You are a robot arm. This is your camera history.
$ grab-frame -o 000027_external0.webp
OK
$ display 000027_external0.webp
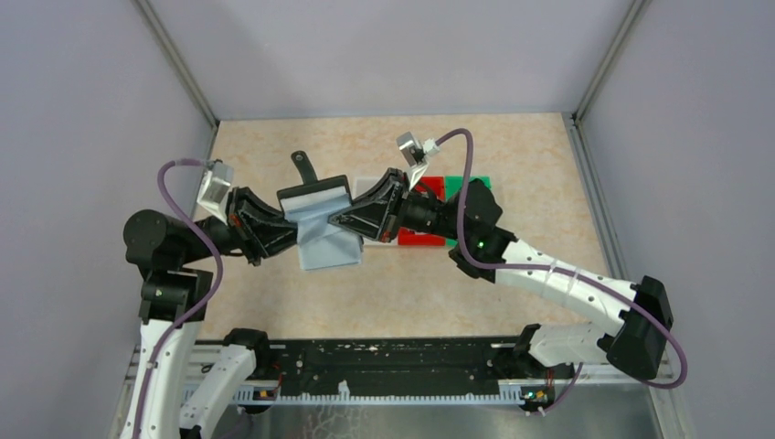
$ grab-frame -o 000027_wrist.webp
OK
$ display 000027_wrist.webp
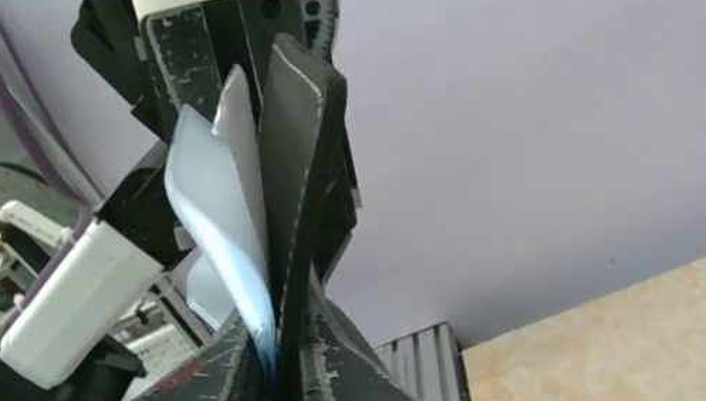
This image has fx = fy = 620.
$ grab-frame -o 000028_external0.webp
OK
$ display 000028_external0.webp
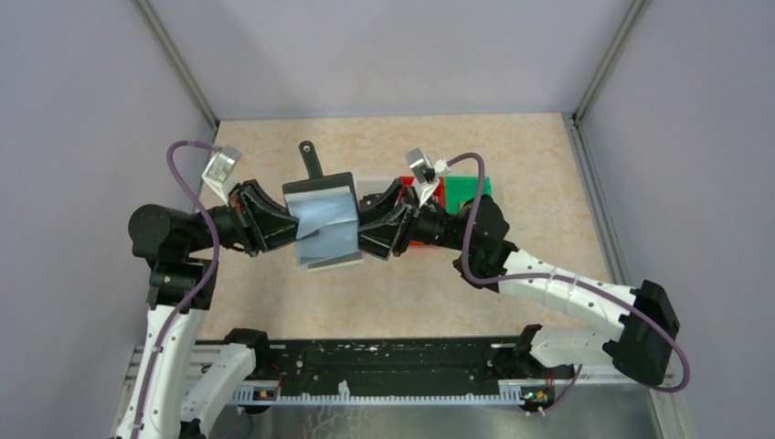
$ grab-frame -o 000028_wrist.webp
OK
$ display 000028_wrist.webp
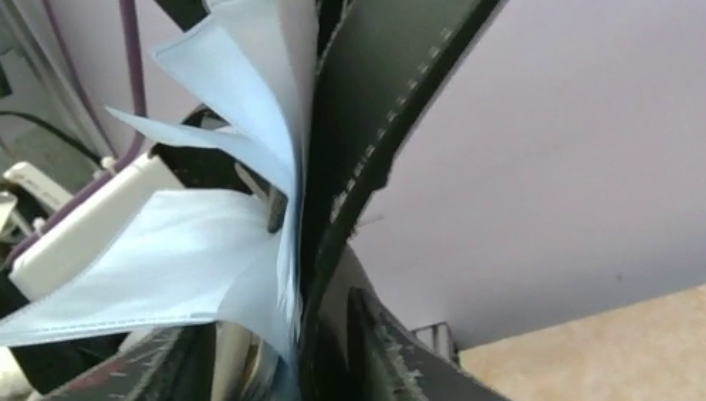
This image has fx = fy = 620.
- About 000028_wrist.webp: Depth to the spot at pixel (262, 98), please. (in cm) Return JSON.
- {"answer_cm": 12.7}
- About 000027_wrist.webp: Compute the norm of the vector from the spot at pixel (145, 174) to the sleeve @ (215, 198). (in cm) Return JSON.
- {"answer_cm": 22.5}
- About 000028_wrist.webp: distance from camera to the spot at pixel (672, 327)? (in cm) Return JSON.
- {"answer_cm": 65.0}
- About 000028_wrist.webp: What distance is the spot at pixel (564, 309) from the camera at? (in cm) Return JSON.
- {"answer_cm": 77.8}
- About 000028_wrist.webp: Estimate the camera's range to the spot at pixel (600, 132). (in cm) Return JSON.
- {"answer_cm": 67.6}
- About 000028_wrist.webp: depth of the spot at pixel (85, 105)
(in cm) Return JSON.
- {"answer_cm": 69.9}
